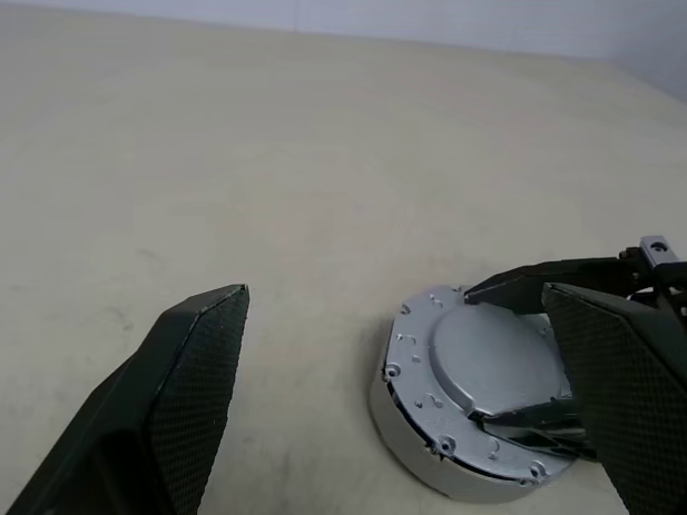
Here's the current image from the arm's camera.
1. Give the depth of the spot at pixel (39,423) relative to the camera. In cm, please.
17.2 centimeters
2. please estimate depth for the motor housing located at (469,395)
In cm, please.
16.6 centimeters
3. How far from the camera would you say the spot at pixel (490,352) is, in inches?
7.2 inches
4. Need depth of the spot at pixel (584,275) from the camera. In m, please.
0.184 meters
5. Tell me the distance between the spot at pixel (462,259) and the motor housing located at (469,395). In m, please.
0.128 meters
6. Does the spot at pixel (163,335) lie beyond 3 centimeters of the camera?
yes
